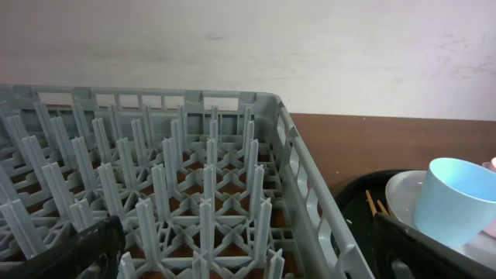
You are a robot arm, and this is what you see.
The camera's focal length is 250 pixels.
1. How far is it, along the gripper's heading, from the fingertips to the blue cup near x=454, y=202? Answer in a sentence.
Moving straight along its axis, the tool tip reaches the level of the blue cup near x=454, y=202 after 13.4 centimeters.
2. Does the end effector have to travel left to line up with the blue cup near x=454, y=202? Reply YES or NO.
NO.
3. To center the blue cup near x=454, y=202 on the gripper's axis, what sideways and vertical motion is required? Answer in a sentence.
The sideways and vertical offset from the gripper's axis to the blue cup near x=454, y=202 is 21.5 centimeters right and 10.1 centimeters down.
